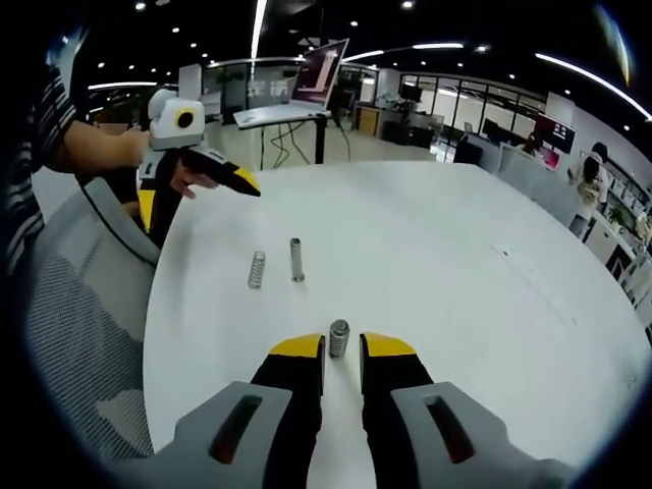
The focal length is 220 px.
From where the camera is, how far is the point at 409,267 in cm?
29.2

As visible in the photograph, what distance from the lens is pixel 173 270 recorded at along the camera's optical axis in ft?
0.83

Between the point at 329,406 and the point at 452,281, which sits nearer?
the point at 329,406

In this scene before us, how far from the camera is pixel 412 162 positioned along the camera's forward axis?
0.73 m

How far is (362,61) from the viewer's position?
460.1 cm

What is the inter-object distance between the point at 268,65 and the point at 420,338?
6271mm

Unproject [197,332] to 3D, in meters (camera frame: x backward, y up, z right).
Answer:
(-0.186, -0.099, -0.151)

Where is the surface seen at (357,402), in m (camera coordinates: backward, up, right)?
(-0.149, -0.140, 0.019)

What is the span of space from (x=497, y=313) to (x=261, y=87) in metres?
6.04

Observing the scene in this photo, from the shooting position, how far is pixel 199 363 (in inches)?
6.26

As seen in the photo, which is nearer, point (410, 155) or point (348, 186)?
point (348, 186)

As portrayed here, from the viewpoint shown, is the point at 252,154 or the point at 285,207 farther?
the point at 252,154

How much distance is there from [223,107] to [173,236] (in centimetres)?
572.4

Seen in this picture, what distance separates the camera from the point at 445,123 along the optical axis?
4657 mm

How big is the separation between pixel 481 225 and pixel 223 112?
232.77 inches

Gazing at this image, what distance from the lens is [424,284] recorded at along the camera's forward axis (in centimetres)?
26.7

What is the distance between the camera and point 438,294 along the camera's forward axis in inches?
9.95
